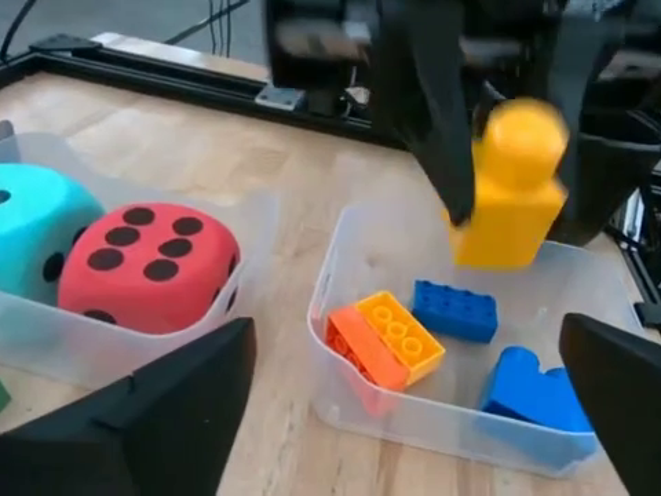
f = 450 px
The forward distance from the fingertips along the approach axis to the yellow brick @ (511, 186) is 0.051m.
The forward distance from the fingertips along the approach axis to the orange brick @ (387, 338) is 0.157m.
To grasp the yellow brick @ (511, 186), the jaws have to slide right.
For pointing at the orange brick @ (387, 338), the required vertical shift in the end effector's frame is down.
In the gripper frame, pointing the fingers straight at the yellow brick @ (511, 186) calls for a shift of 0.039m right and 0.025m up.
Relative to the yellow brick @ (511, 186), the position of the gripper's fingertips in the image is lower.
